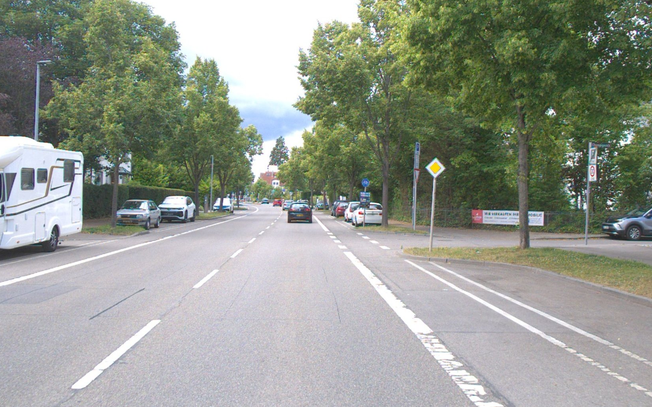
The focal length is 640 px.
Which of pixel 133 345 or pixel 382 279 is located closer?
pixel 133 345

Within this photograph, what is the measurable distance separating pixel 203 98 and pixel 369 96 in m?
21.4

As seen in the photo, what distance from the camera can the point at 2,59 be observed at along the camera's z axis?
1134 inches

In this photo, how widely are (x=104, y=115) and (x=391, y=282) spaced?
17.2 metres

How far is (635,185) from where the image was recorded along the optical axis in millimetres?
31071

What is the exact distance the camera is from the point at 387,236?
28332 millimetres

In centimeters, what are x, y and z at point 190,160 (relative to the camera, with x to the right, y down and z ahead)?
(-1104, -332, 5215)

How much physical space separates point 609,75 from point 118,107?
1817 centimetres

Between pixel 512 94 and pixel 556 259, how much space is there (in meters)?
4.97

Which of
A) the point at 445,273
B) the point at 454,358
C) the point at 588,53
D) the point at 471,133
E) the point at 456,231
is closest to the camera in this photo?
the point at 454,358

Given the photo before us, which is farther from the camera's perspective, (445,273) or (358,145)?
(358,145)

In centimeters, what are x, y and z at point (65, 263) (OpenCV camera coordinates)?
(-607, 134, 1484)

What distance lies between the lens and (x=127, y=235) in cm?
2541

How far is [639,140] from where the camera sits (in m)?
33.0

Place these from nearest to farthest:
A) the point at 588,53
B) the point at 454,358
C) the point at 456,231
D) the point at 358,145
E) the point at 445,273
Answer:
the point at 454,358, the point at 445,273, the point at 588,53, the point at 456,231, the point at 358,145

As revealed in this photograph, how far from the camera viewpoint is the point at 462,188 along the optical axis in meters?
37.0

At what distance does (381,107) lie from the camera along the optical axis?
31047 mm

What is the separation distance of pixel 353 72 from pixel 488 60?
12241 mm

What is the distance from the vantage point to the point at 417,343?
23.0 ft

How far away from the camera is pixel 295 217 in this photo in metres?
43.8

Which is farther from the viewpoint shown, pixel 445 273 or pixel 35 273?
pixel 445 273

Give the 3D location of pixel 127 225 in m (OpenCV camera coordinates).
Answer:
(-9.51, 0.99, 30.42)

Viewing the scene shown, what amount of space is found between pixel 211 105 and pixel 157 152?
9.15 m
